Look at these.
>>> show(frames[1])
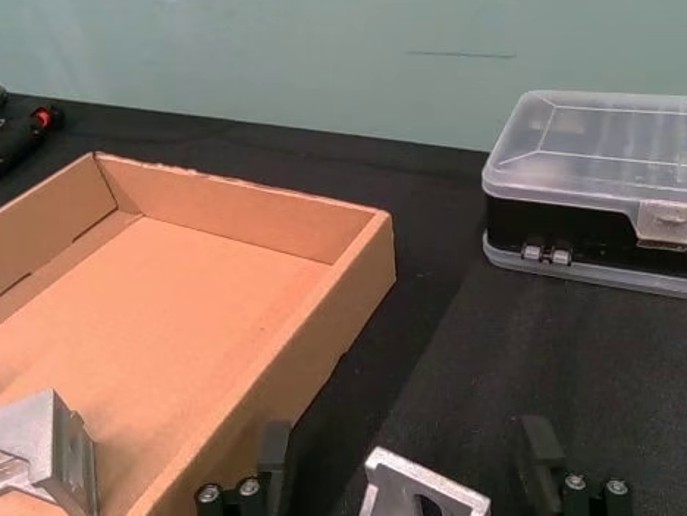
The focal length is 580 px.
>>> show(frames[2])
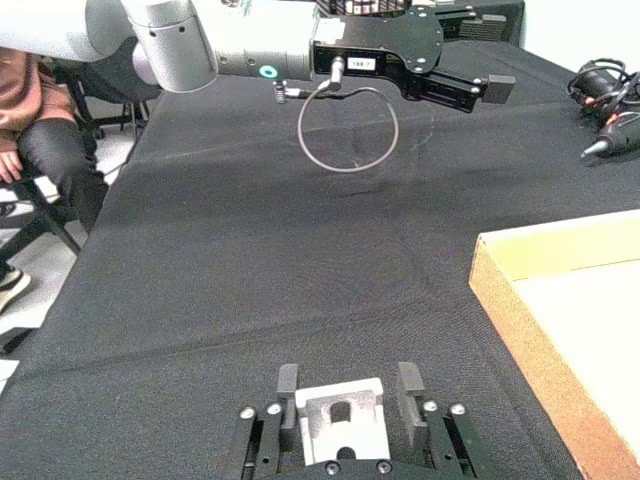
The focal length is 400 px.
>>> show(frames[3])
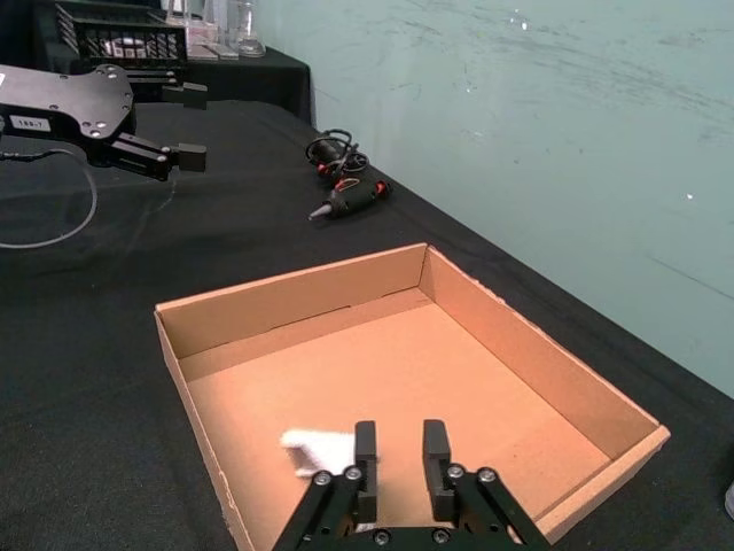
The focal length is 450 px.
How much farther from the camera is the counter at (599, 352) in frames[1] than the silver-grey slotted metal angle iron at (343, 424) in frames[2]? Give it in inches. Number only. 2.1
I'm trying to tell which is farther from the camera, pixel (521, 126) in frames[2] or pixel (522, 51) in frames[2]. pixel (522, 51) in frames[2]
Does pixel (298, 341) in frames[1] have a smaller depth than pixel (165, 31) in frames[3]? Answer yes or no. Yes.
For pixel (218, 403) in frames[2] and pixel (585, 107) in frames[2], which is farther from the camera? pixel (585, 107) in frames[2]
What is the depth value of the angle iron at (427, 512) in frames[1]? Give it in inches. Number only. 6.9
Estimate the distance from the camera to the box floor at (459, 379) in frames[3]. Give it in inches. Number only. 11.6
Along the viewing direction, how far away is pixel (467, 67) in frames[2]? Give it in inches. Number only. 23.6
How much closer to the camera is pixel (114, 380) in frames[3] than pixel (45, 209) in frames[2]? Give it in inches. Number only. 44.0
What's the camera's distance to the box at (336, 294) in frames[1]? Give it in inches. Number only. 8.9
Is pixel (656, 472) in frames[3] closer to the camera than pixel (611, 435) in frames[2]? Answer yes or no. No.
